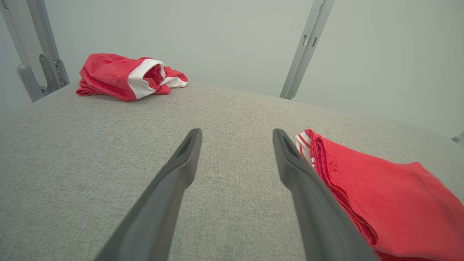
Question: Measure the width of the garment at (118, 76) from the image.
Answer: Roughly 7.0 cm

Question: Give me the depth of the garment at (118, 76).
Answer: Roughly 27.6 cm

